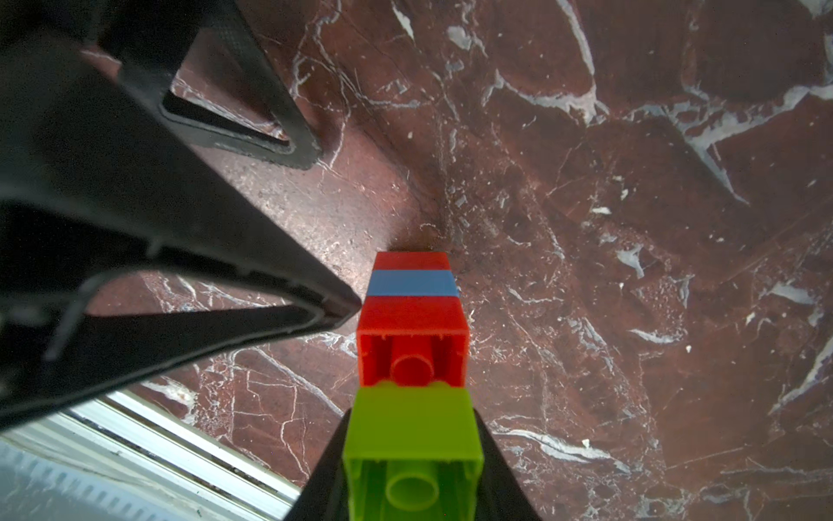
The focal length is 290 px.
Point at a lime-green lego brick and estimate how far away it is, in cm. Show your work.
Pixel: (412, 456)
Edge pixels: (343, 451), (482, 451)
Apparent size = 482 - 343 = 139 px
Physical size ~ 3.2 cm
Distance from the camera = focal length * physical size / apparent size = 290 * 3.2 / 139 = 6.7 cm
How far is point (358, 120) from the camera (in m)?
0.155
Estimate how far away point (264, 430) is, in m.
0.231
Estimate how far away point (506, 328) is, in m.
0.199
